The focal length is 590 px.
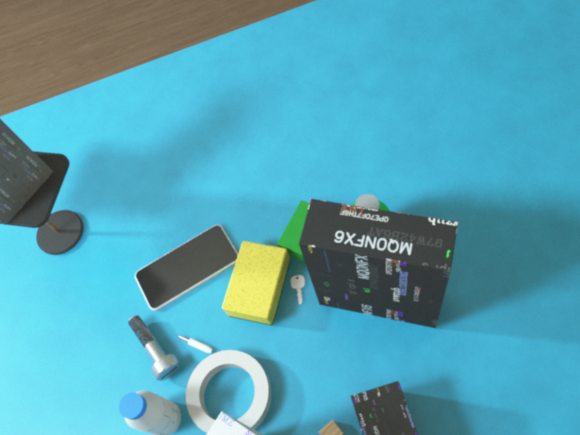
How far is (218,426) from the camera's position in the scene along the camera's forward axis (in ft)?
1.903

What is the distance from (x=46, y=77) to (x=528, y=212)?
5.666ft

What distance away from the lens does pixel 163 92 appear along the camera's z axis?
3.472 feet

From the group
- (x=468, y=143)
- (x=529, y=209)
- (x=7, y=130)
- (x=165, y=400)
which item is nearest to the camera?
(x=7, y=130)

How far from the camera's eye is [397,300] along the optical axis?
0.735 meters

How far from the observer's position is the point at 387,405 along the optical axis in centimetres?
70.1

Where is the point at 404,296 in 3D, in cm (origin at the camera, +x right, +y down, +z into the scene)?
(13.9, 9.6, 71.6)

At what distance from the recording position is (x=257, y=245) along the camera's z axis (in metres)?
0.852

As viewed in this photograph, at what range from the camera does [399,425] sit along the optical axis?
690mm

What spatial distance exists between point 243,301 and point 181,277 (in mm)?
121

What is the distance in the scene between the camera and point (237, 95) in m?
1.030

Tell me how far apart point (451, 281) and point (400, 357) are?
0.131m

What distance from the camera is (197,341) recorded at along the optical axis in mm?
838

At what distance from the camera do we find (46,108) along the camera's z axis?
108.3cm

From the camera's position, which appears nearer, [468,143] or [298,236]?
[298,236]

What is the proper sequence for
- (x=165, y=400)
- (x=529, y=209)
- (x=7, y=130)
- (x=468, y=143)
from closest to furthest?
(x=7, y=130), (x=165, y=400), (x=529, y=209), (x=468, y=143)

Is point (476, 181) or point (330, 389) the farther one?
point (476, 181)

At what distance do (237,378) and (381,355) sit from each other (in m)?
0.201

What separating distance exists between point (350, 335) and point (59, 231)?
0.493 metres

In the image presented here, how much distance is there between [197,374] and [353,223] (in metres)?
0.323

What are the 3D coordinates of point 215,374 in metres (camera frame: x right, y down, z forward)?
(-0.103, 0.218, 0.821)

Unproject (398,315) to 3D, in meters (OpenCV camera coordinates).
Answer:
(0.145, 0.132, 0.793)
